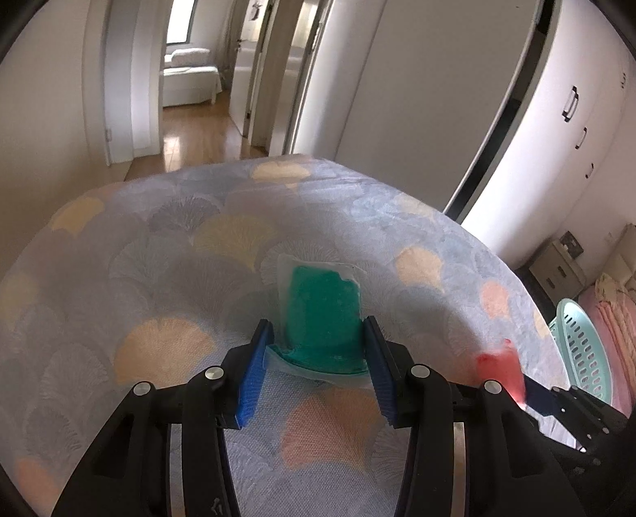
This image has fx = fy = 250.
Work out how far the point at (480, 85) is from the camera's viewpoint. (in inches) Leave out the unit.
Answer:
14.4
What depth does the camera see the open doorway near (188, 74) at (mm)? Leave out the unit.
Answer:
2256
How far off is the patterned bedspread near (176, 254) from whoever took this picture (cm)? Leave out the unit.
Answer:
14.9
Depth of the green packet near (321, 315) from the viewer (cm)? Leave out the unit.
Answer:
11.0
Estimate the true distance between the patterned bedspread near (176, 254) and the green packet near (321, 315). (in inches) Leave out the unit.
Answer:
4.2
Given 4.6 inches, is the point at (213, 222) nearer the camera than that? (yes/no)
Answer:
no
